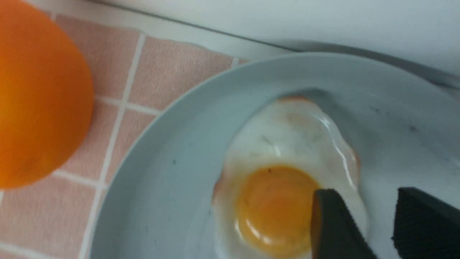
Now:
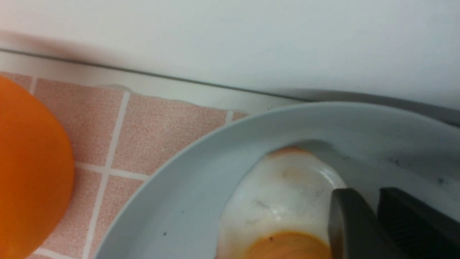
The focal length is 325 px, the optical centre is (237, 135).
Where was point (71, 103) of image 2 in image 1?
[89, 40]
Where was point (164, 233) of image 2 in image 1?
[174, 160]
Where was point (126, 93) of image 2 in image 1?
[142, 35]
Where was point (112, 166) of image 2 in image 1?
[128, 100]
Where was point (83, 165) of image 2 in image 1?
[101, 98]
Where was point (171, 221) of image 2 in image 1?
[181, 150]
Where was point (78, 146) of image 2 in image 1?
[96, 80]
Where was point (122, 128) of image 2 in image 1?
[137, 67]
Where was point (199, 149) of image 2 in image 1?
[210, 87]
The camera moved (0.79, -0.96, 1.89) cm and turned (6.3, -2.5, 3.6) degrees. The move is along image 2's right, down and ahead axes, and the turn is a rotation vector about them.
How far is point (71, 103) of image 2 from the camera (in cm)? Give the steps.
Same point in image 1: (89, 40)
Lens distortion: small
Without the rotation = (89, 40) rotated by (-6.3, 2.5, -3.6) degrees = (105, 88)
Parallax in x = 105 - 71 = 34 px
Pixels from centre = 105 - 237 = -132 px
Depth = (focal length · move right - pixels from centre · move ahead) / parallax = (325 · 0.79 - (-132) · 1.89) / 34 = (256.75 - (-249.48)) / 34 = 506.23 / 34 = 14.9 cm
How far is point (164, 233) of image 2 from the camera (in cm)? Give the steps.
Same point in image 1: (174, 160)
Lens distortion: small
Without the rotation = (174, 160) rotated by (-6.3, 2.5, -3.6) degrees = (191, 200)
Parallax in y = 200 - 233 = -33 px
Pixels from centre = 200 - 135 = 65 px
Depth = (focal length · move down - pixels from centre · move ahead) / parallax = (325 · (-0.96) - 65 · 1.89) / (-33) = (-312 - 122.85) / (-33) = -434.85 / (-33) = 13.2 cm
